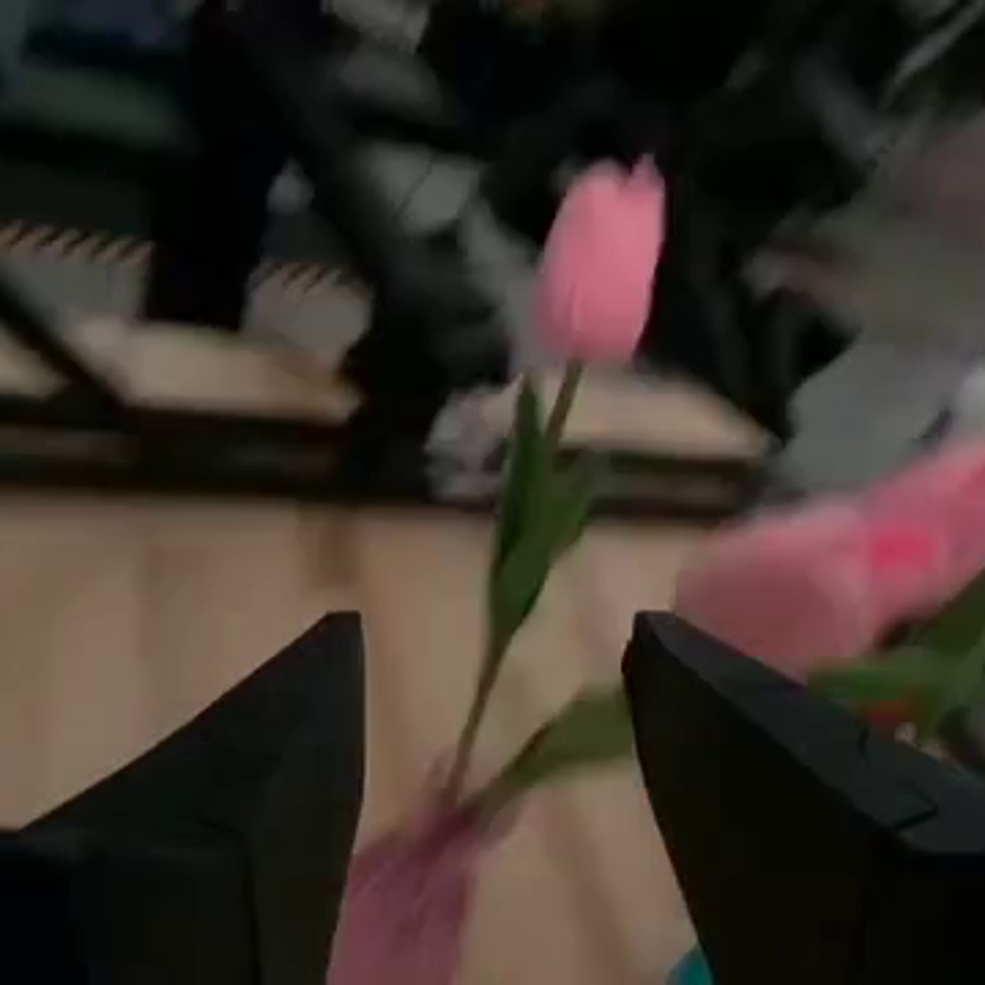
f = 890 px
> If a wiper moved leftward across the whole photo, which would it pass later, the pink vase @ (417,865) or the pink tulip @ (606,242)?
The pink vase
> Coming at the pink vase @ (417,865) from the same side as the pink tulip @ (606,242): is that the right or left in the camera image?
Right
